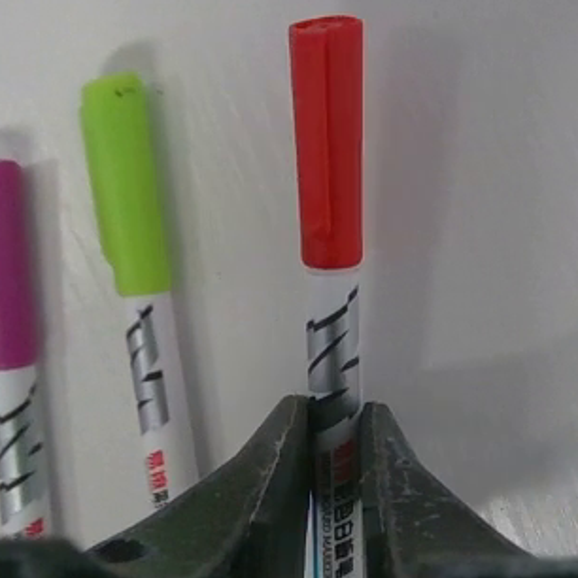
Operator: Imagine someone sliding the red cap at (323, 46) over to the green cap at (114, 112). Right or left, in the image?
[A] left
[B] right
Robot: [A] left
Operator: Quick one: the green cap at (114, 112) wider than 0.03m?
[A] No
[B] Yes
Robot: [A] No
Operator: Is the red cap at (323, 46) over 0.03m wide?
[A] No
[B] Yes
Robot: [A] No
